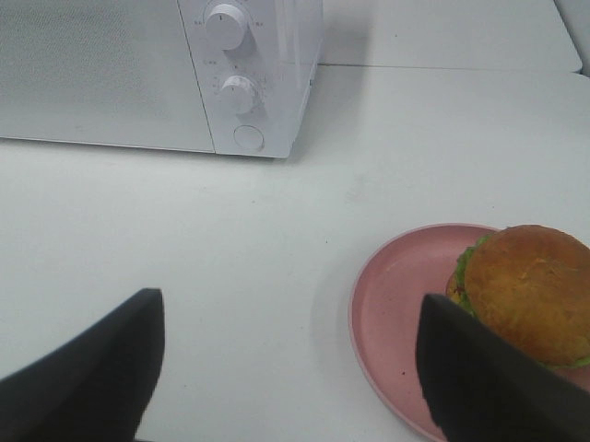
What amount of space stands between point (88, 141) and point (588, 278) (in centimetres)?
55.0

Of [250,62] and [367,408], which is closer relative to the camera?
[367,408]

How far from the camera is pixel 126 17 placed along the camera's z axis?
450 millimetres

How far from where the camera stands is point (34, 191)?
56.6cm

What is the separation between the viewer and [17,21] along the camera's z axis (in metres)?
0.473

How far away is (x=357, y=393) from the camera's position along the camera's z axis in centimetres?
36.8

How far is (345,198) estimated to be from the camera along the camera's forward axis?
51.5 cm

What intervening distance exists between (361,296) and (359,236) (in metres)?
0.078

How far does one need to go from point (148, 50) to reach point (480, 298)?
0.389 meters

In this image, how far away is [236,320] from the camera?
1.383ft

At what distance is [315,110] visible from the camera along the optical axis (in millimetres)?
630

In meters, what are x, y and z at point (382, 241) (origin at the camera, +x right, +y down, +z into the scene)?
(0.088, 0.039, 0.470)

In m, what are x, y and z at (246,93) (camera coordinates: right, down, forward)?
(-0.050, -0.112, 0.470)

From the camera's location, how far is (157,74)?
0.493 meters

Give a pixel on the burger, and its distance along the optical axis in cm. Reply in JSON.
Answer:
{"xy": [530, 293], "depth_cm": 31.6}

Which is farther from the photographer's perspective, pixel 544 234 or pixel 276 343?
pixel 276 343

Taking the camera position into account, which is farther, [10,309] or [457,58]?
[457,58]

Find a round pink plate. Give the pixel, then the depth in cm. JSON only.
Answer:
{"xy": [396, 314], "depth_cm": 40.9}
